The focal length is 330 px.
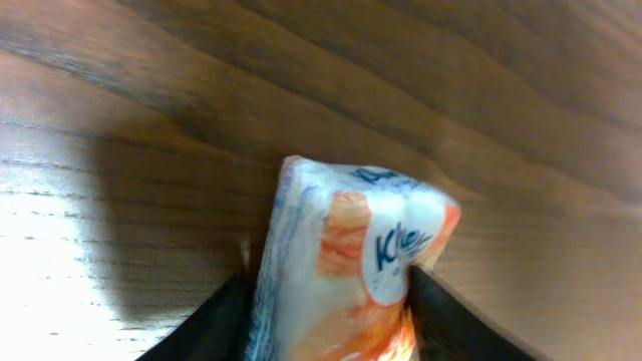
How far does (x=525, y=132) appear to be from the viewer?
0.435 feet

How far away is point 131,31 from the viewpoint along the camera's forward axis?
2.81 inches

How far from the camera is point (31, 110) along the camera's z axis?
68mm

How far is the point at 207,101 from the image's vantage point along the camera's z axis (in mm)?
81

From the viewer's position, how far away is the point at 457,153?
0.395ft

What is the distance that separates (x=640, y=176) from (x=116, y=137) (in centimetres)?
25.3

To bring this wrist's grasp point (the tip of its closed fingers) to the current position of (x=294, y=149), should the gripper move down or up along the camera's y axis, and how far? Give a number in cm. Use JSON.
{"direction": "up", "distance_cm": 4.3}

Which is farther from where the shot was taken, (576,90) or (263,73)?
(576,90)

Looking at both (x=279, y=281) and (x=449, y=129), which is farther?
(x=449, y=129)

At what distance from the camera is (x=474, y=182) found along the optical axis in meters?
0.128

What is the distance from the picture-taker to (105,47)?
0.230 ft

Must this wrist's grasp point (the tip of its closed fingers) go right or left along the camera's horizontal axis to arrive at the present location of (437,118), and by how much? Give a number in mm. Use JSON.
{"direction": "right", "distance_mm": 42}

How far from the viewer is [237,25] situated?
79 mm

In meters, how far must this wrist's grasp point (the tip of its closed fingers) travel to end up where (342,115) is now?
0.054

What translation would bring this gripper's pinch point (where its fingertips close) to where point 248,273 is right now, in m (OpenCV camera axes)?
(-0.021, -0.007, 0.002)

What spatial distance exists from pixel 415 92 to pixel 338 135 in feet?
0.100

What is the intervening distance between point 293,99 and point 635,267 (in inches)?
10.15

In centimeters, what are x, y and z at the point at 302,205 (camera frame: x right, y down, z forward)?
(-0.4, 0.6, 7.4)

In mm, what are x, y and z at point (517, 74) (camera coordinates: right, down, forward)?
(75, -40, 122)

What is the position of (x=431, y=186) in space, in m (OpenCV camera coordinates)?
(0.042, 0.003, 0.119)

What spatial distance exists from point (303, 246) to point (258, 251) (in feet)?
0.095

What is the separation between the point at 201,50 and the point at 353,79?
4.2 centimetres

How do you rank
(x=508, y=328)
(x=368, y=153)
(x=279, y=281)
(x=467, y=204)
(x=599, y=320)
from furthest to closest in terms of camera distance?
(x=599, y=320) → (x=508, y=328) → (x=467, y=204) → (x=368, y=153) → (x=279, y=281)

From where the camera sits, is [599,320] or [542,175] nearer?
[542,175]

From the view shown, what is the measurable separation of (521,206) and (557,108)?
4.4 centimetres

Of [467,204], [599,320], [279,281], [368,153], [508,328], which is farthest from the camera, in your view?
[599,320]

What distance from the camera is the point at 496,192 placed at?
13.5 centimetres
